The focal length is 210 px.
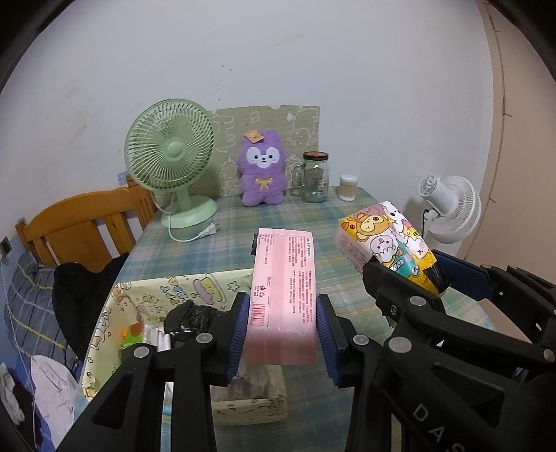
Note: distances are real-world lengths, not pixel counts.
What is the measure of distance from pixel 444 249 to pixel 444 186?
704 millimetres

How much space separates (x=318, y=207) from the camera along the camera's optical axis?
0.59 metres

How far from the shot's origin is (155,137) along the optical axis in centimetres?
35.2

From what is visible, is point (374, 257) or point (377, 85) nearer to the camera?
point (374, 257)

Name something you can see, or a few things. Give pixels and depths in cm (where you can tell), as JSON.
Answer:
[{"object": "glass jar", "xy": [314, 177]}, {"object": "black bag", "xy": [189, 318], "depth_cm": 22.6}, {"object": "yellow cartoon-print fabric bin", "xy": [180, 292], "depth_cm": 23.8}, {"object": "pink tissue pack", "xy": [283, 296], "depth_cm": 12.3}, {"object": "cotton-swab tub", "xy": [348, 188], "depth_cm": 61.2}, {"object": "green desk fan", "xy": [172, 163], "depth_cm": 39.5}]

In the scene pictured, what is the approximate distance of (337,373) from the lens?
0.215ft

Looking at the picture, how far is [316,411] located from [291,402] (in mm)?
32

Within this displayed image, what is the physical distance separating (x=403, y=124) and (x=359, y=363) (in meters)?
0.87

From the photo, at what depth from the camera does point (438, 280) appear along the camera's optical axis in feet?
0.32

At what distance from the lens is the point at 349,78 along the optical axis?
0.52m

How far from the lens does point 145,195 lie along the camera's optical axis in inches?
22.82

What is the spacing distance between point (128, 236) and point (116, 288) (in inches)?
22.73

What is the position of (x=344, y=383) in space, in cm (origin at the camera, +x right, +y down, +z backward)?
(2.3, 5.1, -6.3)

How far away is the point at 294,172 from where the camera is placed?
2.243 feet

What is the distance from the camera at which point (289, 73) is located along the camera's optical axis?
49.2 cm

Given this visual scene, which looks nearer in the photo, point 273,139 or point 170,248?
point 170,248

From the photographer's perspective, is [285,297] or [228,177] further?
[228,177]

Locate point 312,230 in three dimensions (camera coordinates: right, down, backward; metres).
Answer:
(0.075, -0.030, -0.498)
